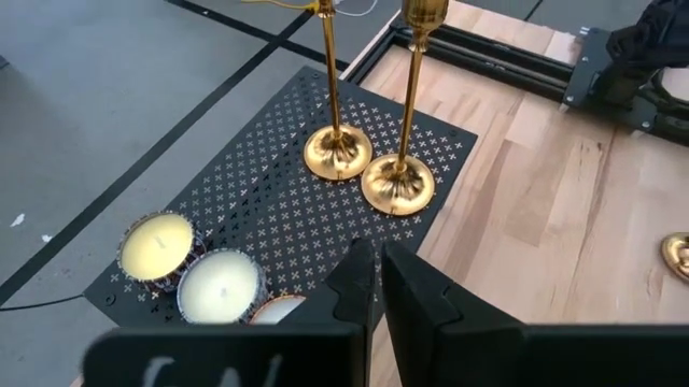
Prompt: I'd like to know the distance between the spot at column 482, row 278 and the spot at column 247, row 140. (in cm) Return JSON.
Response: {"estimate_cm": 31.7}

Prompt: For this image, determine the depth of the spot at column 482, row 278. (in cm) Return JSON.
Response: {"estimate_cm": 42.0}

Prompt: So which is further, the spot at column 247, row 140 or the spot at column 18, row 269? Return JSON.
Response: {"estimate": "spot at column 18, row 269"}

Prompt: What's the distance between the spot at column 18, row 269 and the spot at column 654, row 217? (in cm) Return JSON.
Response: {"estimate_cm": 187.5}

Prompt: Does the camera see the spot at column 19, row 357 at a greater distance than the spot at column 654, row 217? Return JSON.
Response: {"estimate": true}

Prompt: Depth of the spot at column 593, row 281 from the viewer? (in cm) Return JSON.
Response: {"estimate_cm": 41.6}

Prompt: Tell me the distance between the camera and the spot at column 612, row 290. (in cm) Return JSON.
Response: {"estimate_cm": 40.9}

